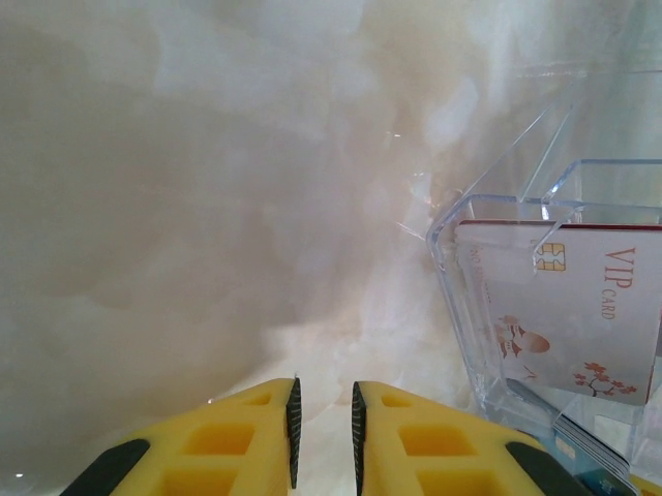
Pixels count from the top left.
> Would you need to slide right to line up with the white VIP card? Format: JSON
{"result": true}
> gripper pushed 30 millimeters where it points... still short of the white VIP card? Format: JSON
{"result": true}
